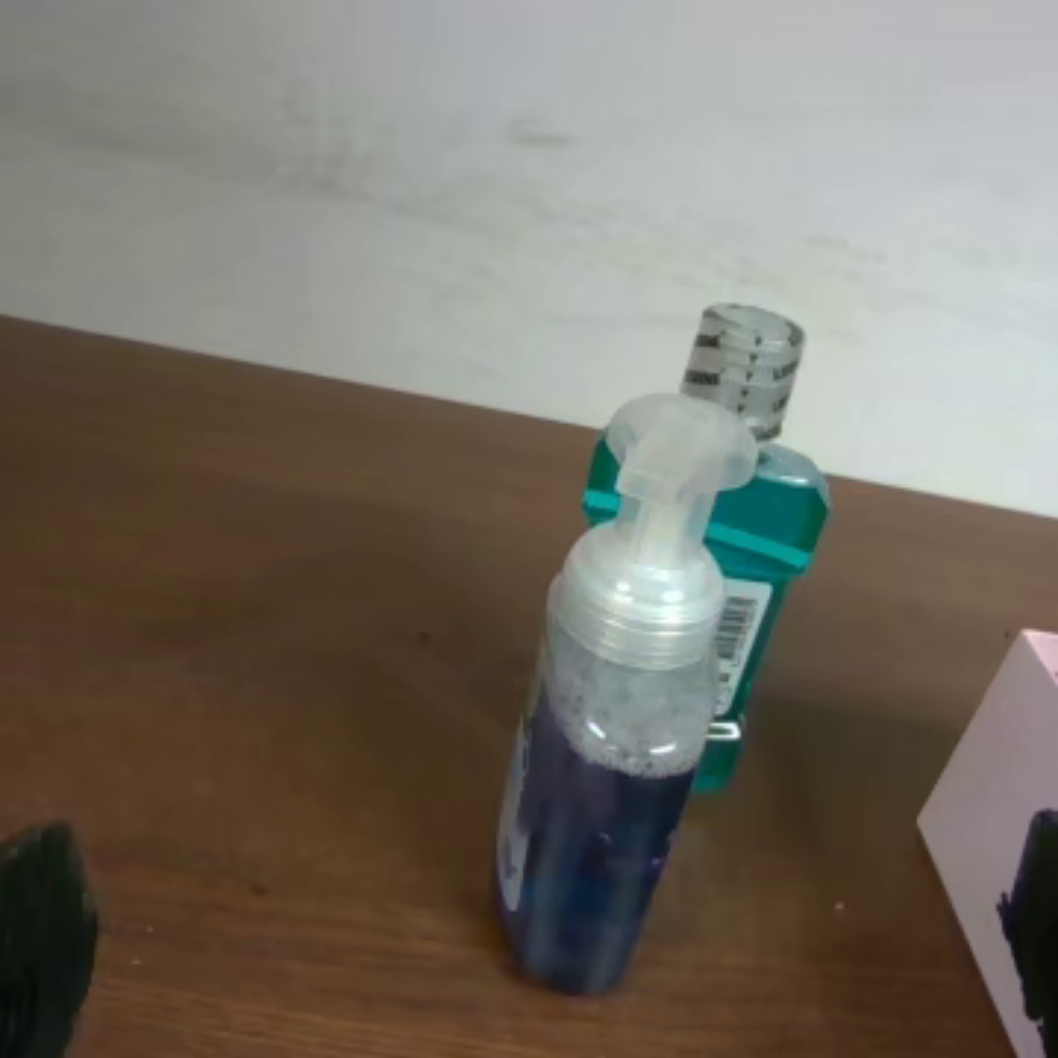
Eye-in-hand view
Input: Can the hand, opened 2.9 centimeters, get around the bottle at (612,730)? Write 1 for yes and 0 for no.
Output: 0
